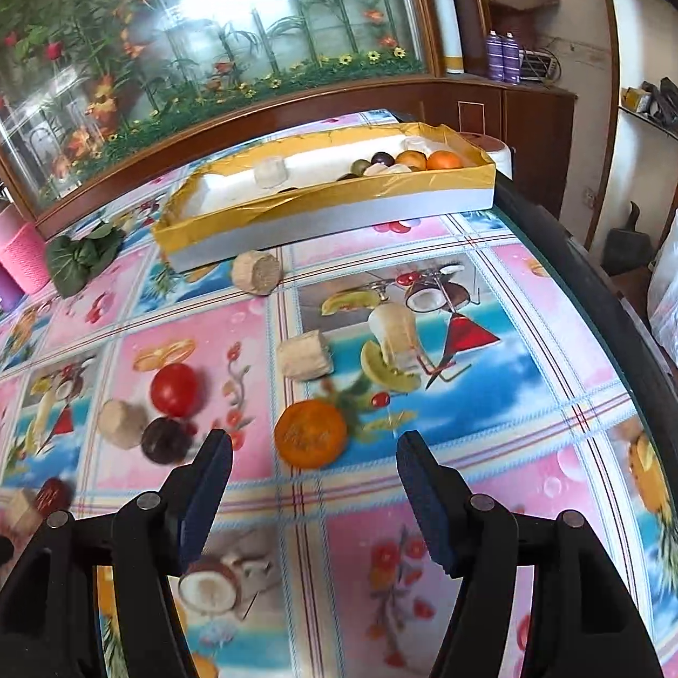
Q: Project the centers of the red tomato at (175,389) and the orange at (310,435) onto the image's horizontal axis. Which end of the resulting interval, left or right, comes from the orange at (310,435)?
A: Right.
Q: If the image were mistakenly rotated a full 360 degrees, which side of centre would the dark fruit at (166,442) land on, left or right?
A: Left.
Q: If you nudge a selection box from the red tomato at (175,389) to the orange at (310,435) on this image using arrow keys, do you press right or left?
A: Right.
Q: If a grasp were aimed at the exact centre of this view, on which side of the gripper would the dark fruit at (166,442) be, left or right?
A: Left.
Q: If the yellow-rimmed box at (199,230) were knocked straight sideways toward the farther of the photo's left and right edges, which edge would it head for, left or right?
A: Right.
